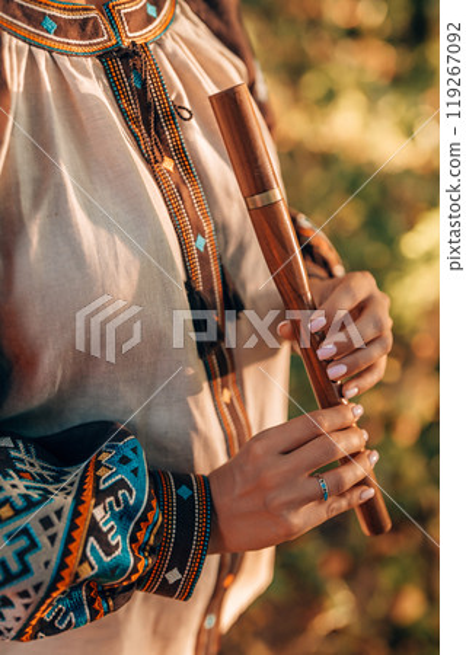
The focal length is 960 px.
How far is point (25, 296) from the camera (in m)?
0.753
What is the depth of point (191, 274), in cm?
84.7
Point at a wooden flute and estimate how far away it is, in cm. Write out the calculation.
Location: (280, 251)
Opposite edges: (227, 89), (376, 530)
Size in pixels = √((376 - 227)² + (530 - 89)²) = 465 px
Actual size ≈ 40.0 cm
Depth = focal length · actual size / size in pixels = 960 · 40.0 / 465 = 82.6 cm
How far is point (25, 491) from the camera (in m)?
0.723
